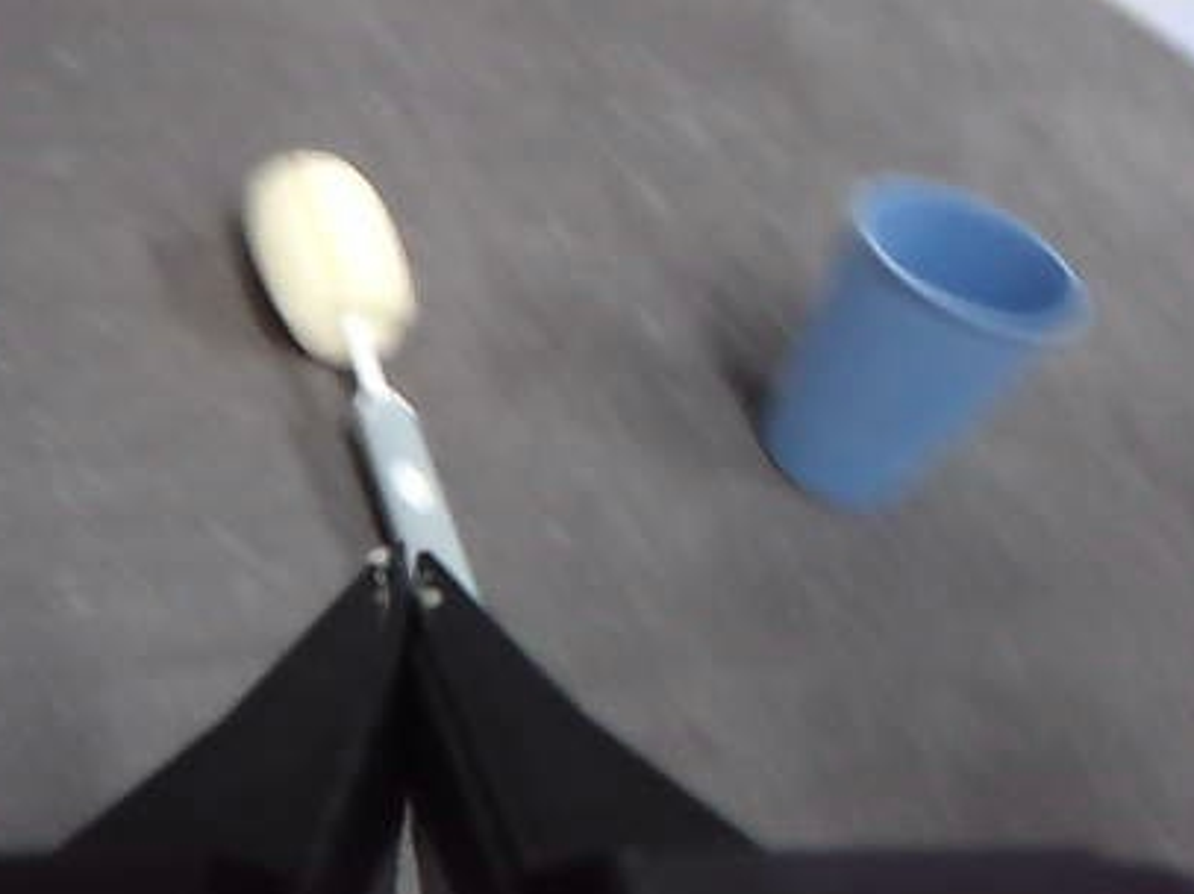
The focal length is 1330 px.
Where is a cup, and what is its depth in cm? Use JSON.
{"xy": [913, 342], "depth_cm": 45.2}
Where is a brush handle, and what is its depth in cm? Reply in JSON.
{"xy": [404, 460], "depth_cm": 43.8}
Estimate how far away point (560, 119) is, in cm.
69.1
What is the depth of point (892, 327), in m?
0.45
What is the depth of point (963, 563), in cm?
50.7
